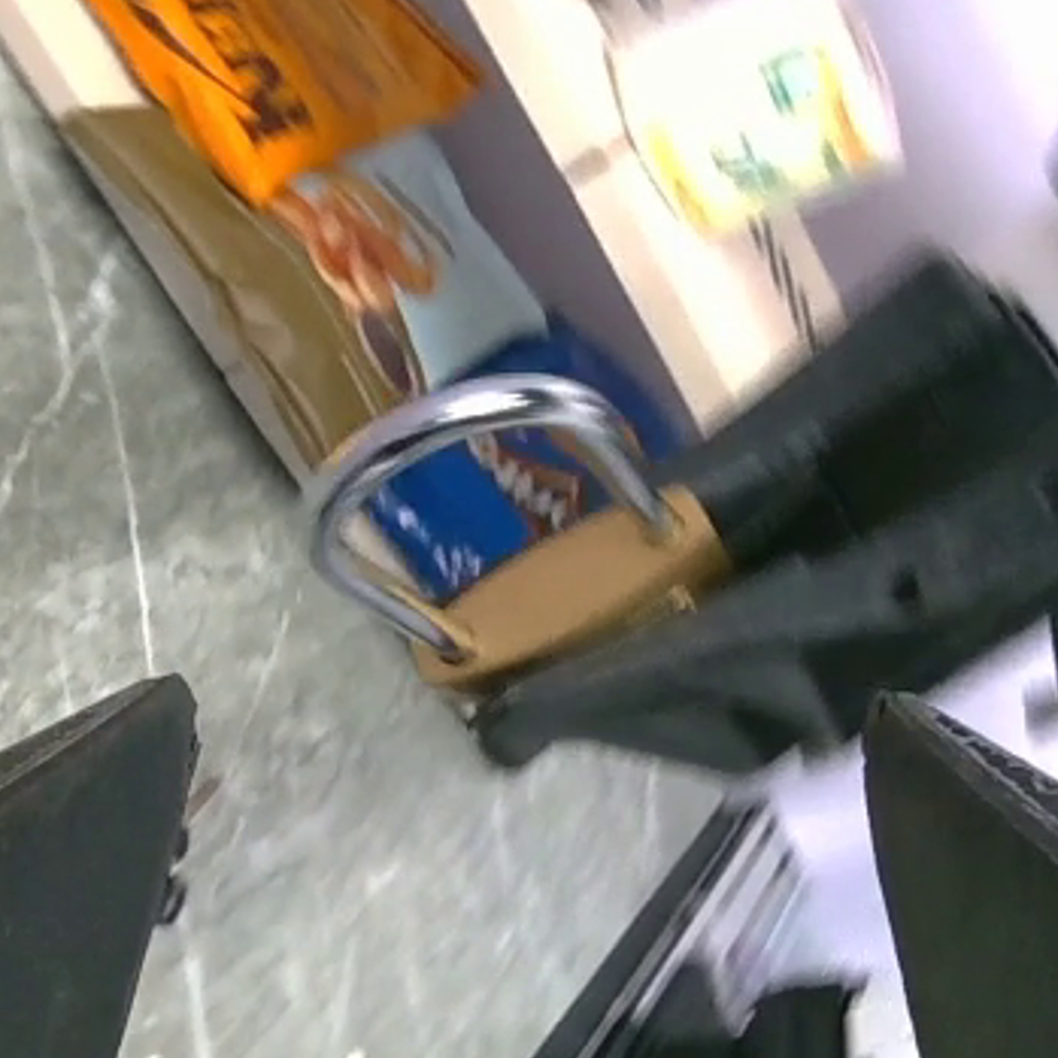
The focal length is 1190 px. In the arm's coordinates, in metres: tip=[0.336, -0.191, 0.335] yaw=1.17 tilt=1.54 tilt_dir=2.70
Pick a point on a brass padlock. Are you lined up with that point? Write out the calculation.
Brass padlock: at (532, 580)
Spot straight below the gripper: left of the image
Gap right in the image ≈ 0.029 m
Gap up in the image ≈ 0.048 m
Image right, in the arm's axes = (cos(yaw), sin(yaw)) = (cos(1.17), sin(1.17)) = (0.390, 0.921)
Image up, in the arm's axes = (-sin(yaw), cos(yaw)) = (-0.921, 0.390)
Move = gap right × image right + gap up × image up = 0.029 × (0.390, 0.921) + 0.048 × (-0.921, 0.390) = (-0.033, 0.045) m
Target = tip + move = (0.336, -0.191) + (-0.033, 0.045) = (0.303, -0.146) m
Length of the move = √((-0.033)² + 0.045²) = 0.056 m
Lined up (within 0.02 m)? 0.056 ≥ 0.02, so no
